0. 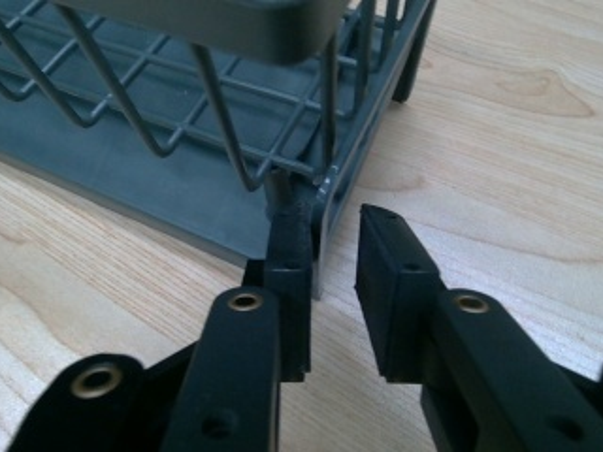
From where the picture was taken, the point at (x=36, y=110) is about 16.4 cm away.
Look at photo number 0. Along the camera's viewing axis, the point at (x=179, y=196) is 14.0 cm out.
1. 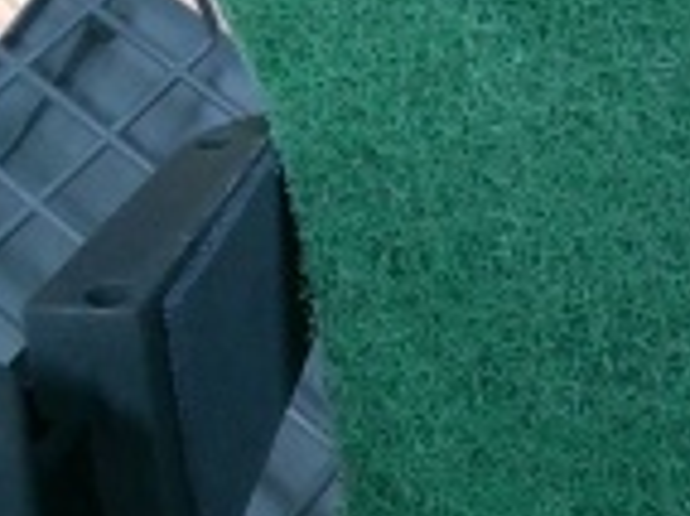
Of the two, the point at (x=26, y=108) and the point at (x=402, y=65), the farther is the point at (x=26, y=108).
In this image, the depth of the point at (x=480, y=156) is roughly 7.6 cm.
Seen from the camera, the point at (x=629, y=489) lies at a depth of 7.4 cm.
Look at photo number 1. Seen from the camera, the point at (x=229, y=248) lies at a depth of 8.2 cm.
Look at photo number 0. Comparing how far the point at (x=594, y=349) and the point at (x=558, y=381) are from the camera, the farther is the point at (x=594, y=349).
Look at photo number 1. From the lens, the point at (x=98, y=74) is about 24.4 cm away.
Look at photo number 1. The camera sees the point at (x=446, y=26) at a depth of 7.6 cm.
